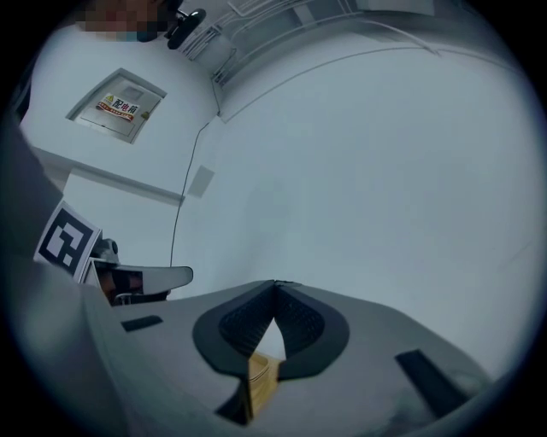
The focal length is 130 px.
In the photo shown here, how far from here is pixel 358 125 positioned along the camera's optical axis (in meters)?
0.336

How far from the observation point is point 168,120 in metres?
0.595

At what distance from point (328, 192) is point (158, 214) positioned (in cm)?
83.5

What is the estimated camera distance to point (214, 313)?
54 mm

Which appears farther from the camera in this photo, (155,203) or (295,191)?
(155,203)

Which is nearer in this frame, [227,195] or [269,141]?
[269,141]

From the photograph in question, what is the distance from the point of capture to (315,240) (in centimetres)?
35.7

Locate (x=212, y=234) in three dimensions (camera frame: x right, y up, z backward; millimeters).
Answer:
(-311, -89, -621)

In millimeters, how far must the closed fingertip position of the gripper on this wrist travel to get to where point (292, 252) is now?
294

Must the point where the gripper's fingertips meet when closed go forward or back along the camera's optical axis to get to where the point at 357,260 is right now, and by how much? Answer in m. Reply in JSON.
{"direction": "forward", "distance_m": 0.180}

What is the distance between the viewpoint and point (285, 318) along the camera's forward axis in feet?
0.285

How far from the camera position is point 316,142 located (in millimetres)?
411

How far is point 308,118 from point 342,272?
580 mm

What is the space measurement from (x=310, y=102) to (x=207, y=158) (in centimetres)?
65.3

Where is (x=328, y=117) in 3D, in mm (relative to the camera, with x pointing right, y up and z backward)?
(214, 385, -401)

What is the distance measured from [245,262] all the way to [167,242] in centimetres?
50.3

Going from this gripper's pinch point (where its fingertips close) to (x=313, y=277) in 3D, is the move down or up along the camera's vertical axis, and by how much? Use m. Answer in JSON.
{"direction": "down", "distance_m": 0.120}

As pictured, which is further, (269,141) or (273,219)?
(269,141)

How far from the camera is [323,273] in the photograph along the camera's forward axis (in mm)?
325

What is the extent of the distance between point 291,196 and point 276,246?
6.82 inches

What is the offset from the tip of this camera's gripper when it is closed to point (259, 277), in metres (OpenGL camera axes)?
(-0.042, -0.162, -0.322)

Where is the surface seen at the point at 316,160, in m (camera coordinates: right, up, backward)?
(0.146, 0.189, -0.400)

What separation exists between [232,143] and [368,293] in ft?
3.006

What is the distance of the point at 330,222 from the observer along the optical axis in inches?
13.58

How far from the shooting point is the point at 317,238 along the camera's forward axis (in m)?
0.355
